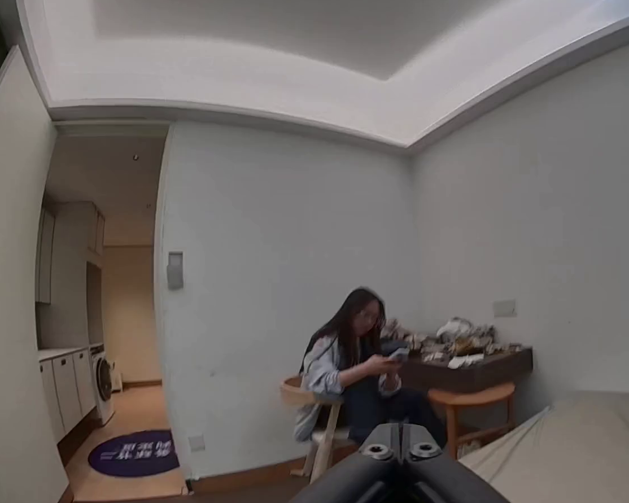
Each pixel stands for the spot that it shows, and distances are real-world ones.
The distance separating pixel 418,23 and pixel 230,173 is roughly 149 cm.
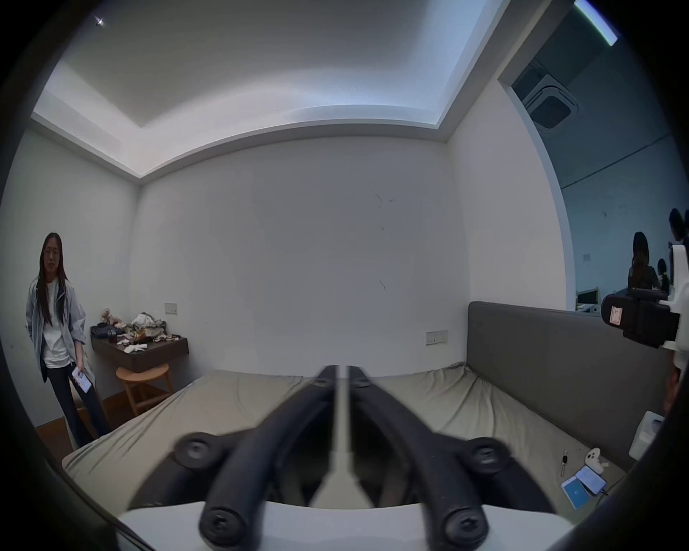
The distance separating pixel 188,179 and pixel 218,408 is roughly 192 cm.
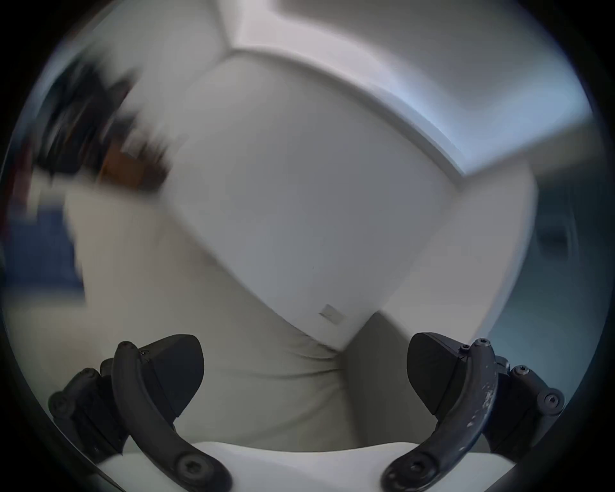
The distance separating pixel 310,261 and pixel 270,228 is roughly 38 cm.
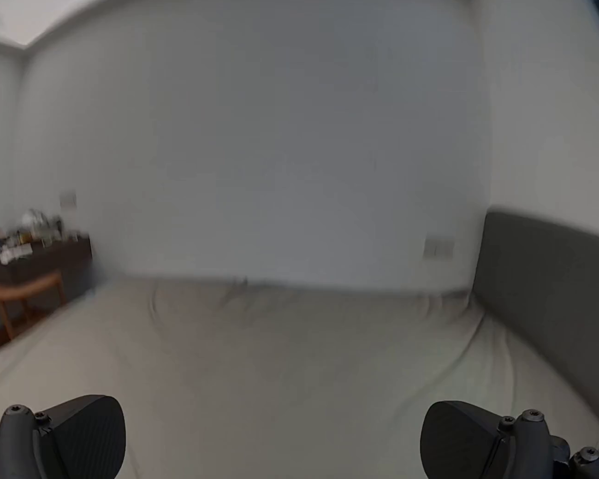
The distance separating pixel 201,162 and pixel 352,132 is roughly 73 cm.
